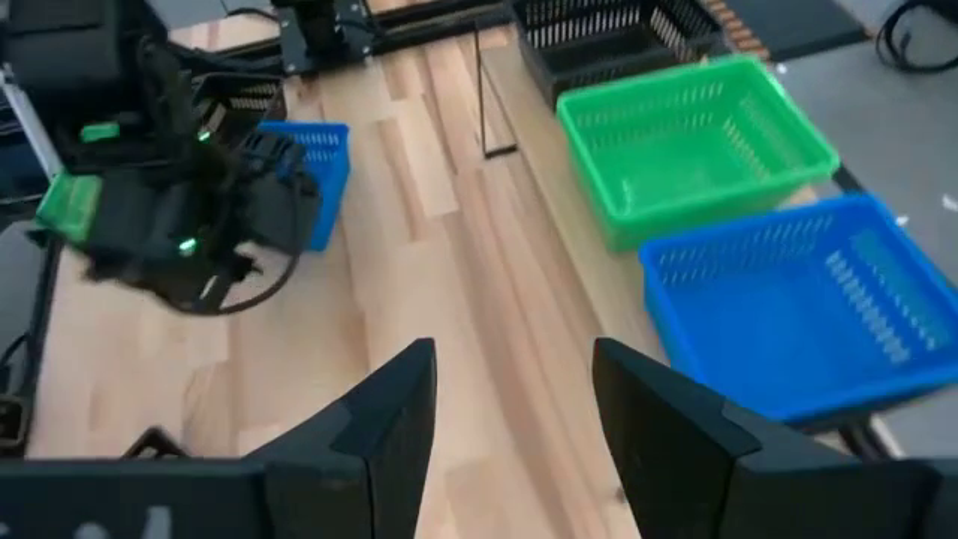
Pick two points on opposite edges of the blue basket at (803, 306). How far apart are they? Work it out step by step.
Real size ~ 12.1 cm
Edges: (780, 213), (828, 416)
Apparent size = sqrt((828 - 780)**2 + (416 - 213)**2) = 209 px
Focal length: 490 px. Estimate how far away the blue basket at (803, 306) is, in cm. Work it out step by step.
Depth = focal length * real size / apparent size = 490 * 12.1 / 209 = 28.4 cm
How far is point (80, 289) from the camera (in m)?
0.548
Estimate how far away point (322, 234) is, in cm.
54.1
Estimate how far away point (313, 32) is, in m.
0.668
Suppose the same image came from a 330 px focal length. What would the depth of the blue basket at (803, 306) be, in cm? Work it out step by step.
Depth = focal length * real size / apparent size = 330 * 12.1 / 209 = 19.1 cm
